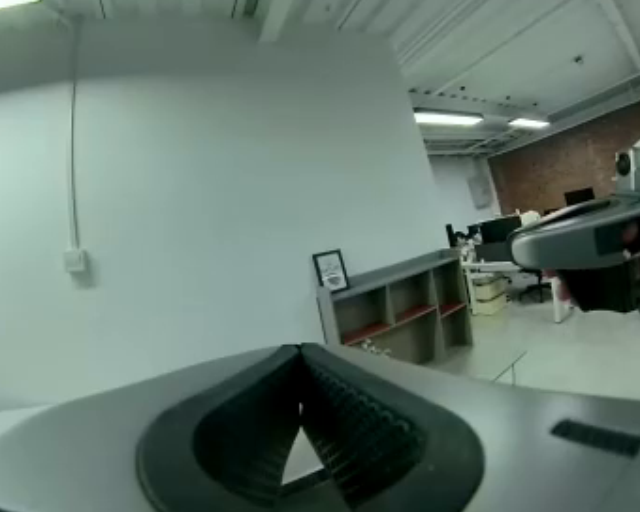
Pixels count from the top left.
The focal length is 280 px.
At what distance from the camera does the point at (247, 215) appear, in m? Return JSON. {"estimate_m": 1.247}
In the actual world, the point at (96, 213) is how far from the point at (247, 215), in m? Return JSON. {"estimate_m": 0.654}
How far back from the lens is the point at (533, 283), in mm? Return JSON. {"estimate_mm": 4437}
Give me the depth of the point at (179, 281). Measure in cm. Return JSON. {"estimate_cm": 111.2}
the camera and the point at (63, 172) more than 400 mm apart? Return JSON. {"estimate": true}
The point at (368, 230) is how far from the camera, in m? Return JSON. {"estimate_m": 1.527}
